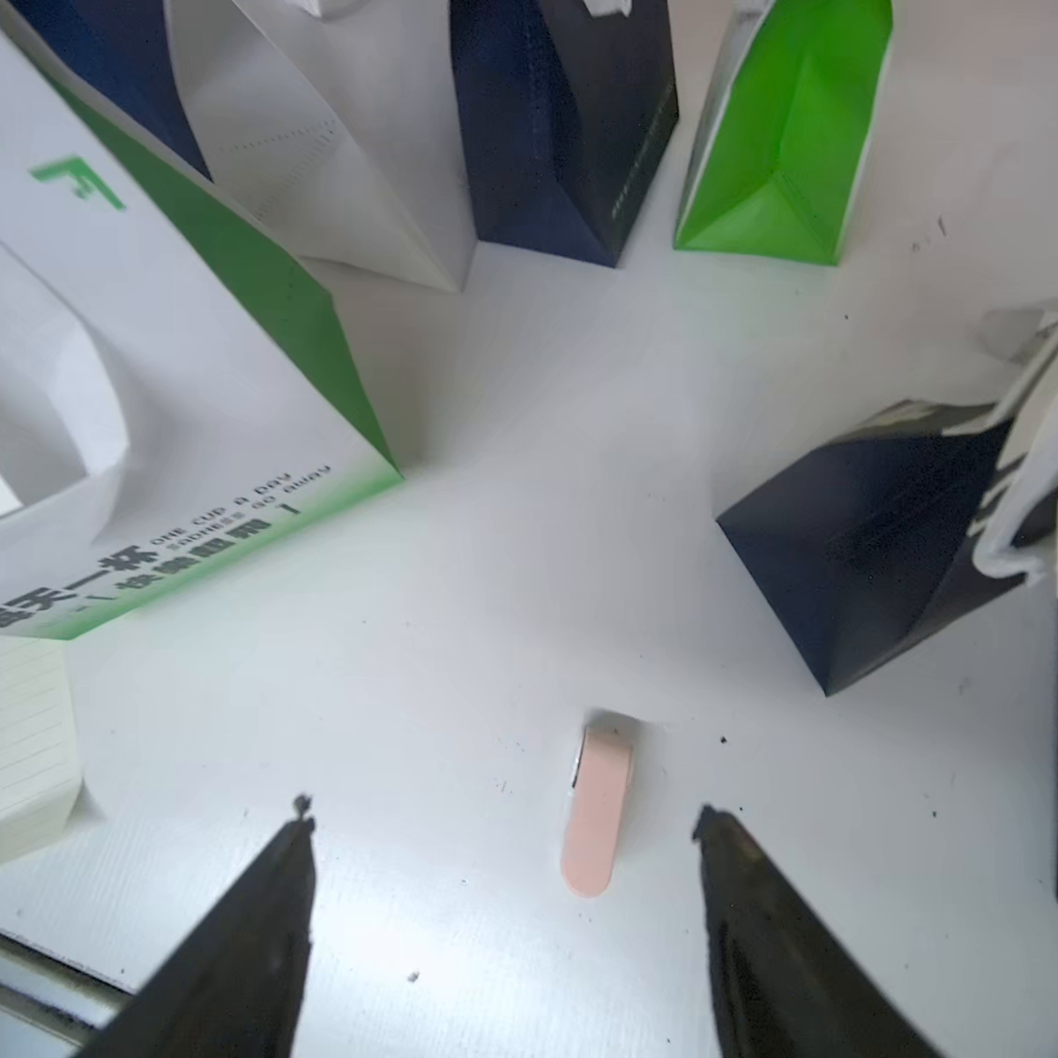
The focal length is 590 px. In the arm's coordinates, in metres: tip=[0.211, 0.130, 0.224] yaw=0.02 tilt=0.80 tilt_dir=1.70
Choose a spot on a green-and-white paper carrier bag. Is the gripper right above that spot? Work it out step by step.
Green-and-white paper carrier bag: at (100, 339)
Spot straight below the gripper: (547, 776)
Error right in the image ≈ -0.116 m
Error up in the image ≈ 0.112 m
Image right, in the arm's axes = (cos(yaw), sin(yaw)) = (cos(0.02), sin(0.02)) = (1.000, 0.020)
Image up, in the arm's axes = (-sin(yaw), cos(yaw)) = (-0.020, 1.000)
Move = error right × image right + error up × image up = -0.116 × (1.000, 0.020) + 0.112 × (-0.020, 1.000) = (-0.118, 0.110) m
Goal = tip + move = (0.211, 0.130) + (-0.118, 0.110) = (0.093, 0.240) m
Distance to move = √((-0.118)² + 0.110²) = 0.161 m
Lined up (within 0.02 m)? 0.161 ≥ 0.02, so no
